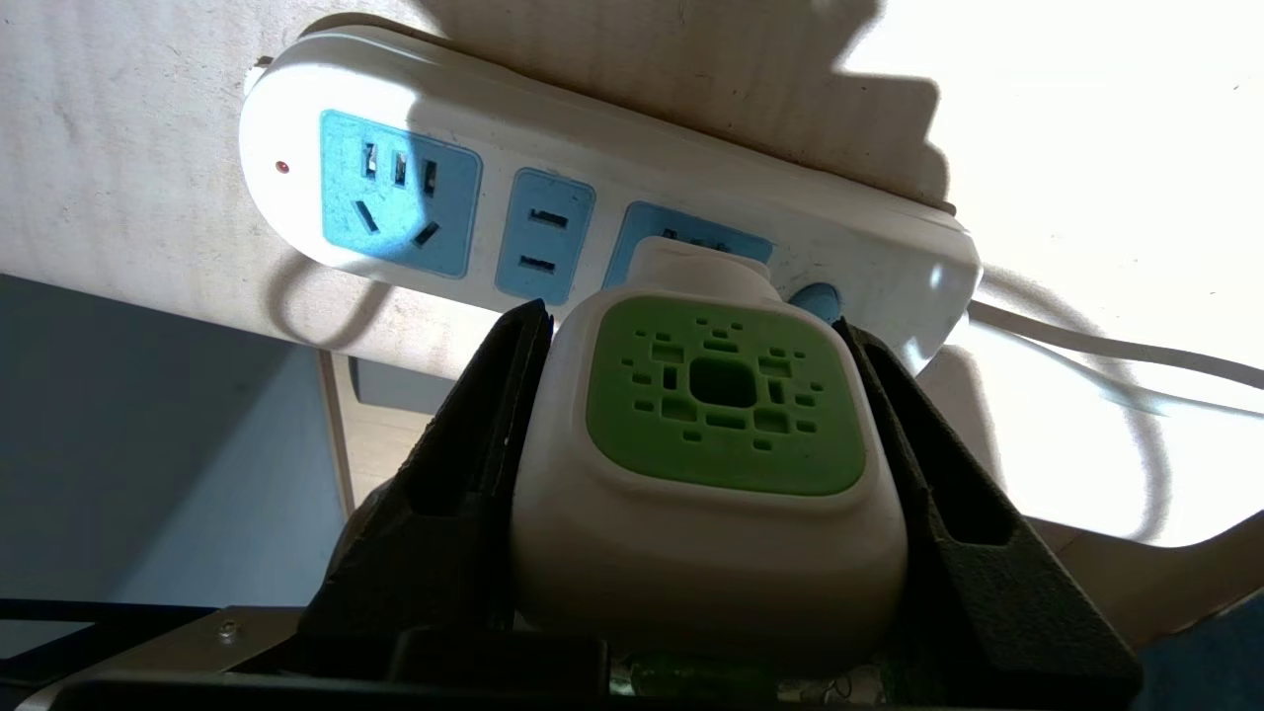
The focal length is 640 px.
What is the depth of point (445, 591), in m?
0.07
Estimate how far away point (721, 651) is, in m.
0.07
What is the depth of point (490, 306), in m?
0.17
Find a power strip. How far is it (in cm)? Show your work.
Location: (471, 186)
Edge pixels: (242, 111), (946, 335)
Size in pixels = sqrt((946 - 242)**2 + (335 - 111)**2) = 739 px
Physical size ~ 18.0 cm
Depth = focal length * physical size / size in pixels = 640 * 18.0 / 739 = 15.6 cm
